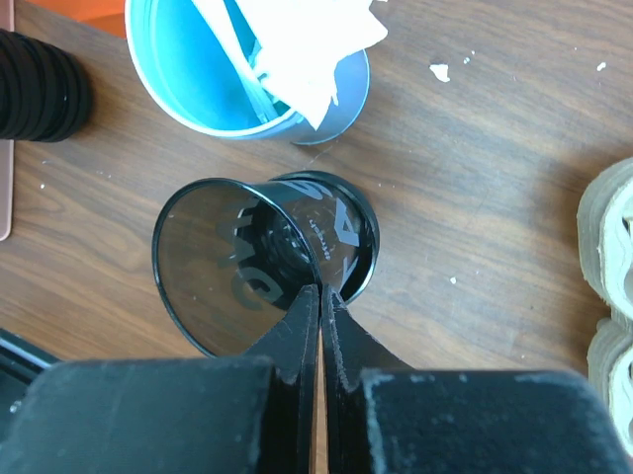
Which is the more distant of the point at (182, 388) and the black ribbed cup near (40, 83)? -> My answer is the black ribbed cup near (40, 83).
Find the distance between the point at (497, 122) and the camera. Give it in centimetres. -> Roughly 30.5cm from the viewpoint.
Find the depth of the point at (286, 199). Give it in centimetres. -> It's about 16.0cm away.
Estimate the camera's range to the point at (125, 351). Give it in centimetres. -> 43.5cm from the camera.
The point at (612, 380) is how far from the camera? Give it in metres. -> It's about 0.260m away.
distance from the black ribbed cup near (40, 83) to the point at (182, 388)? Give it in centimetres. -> The distance is about 39.3cm.
